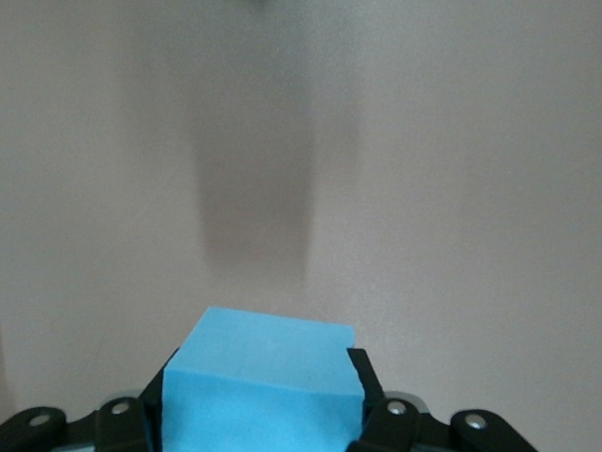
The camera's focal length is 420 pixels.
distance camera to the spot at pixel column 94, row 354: 29.3 centimetres
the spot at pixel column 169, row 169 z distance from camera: 27.0 centimetres
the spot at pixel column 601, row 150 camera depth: 26.2 centimetres
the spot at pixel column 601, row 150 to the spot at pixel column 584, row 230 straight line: 5.1 centimetres
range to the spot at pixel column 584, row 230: 27.0 centimetres
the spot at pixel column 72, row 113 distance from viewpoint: 26.6 centimetres
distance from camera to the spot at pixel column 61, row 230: 27.9 centimetres
